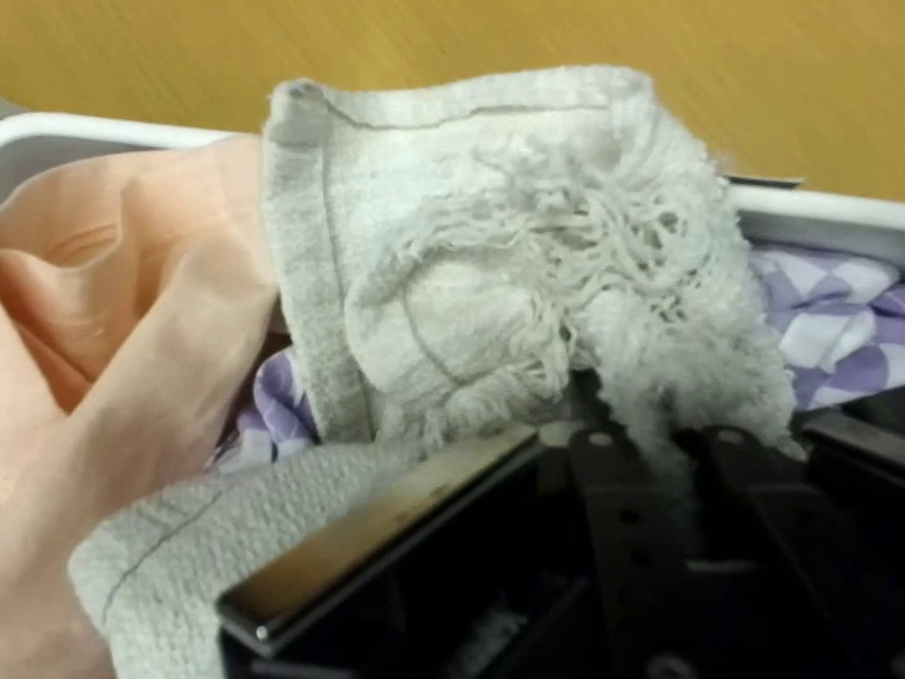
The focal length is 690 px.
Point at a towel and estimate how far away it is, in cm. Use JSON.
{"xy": [475, 188], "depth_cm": 15.6}
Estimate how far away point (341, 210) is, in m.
0.16
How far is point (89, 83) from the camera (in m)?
0.36
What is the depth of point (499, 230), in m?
0.15
